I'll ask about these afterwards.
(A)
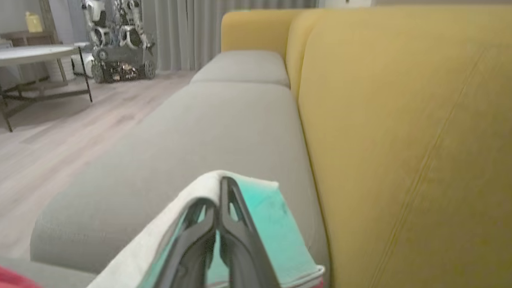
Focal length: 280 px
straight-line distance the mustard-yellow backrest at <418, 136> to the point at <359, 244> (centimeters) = 18
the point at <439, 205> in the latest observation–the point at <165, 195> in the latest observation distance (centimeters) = 41
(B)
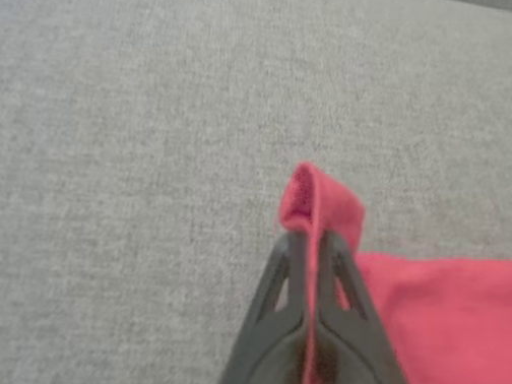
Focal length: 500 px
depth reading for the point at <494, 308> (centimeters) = 12
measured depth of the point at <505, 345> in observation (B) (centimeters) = 11
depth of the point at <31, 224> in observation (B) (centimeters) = 12
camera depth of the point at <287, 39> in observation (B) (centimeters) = 19
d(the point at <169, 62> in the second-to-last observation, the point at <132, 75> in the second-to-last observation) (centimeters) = 68
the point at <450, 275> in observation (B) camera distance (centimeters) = 12
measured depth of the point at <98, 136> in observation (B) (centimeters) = 14
